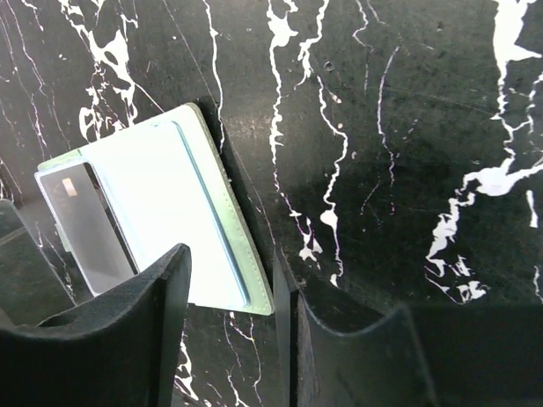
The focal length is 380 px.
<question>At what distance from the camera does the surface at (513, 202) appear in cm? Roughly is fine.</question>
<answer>11</answer>
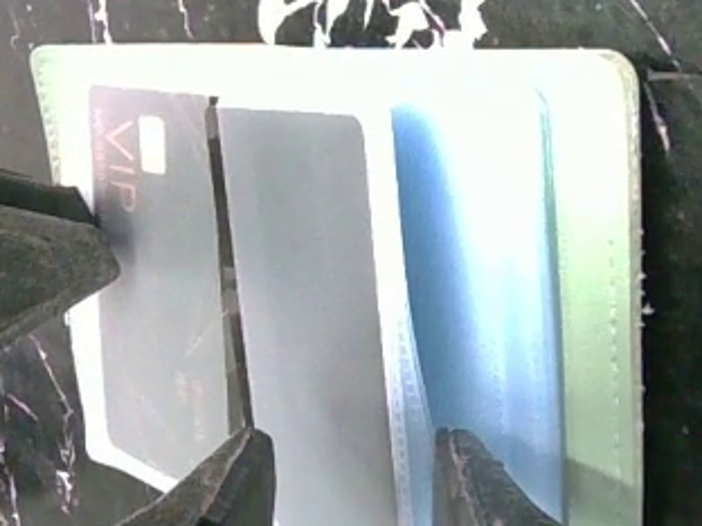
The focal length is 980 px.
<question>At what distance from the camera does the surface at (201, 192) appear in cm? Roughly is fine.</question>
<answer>19</answer>
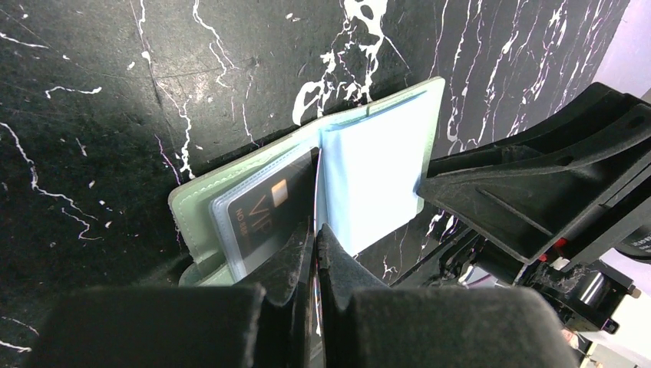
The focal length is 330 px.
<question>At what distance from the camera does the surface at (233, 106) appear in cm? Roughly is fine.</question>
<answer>13</answer>
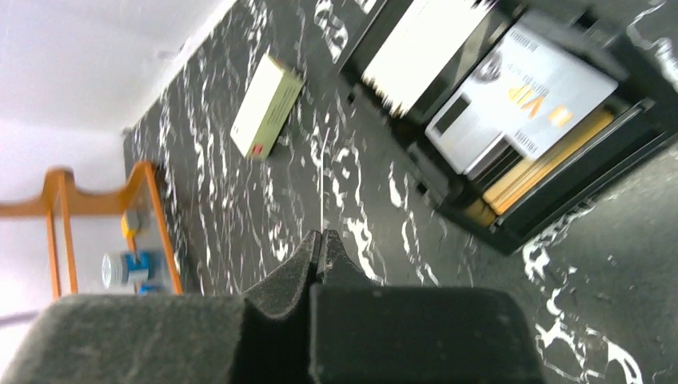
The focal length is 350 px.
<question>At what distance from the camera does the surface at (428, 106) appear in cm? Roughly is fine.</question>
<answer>26</answer>
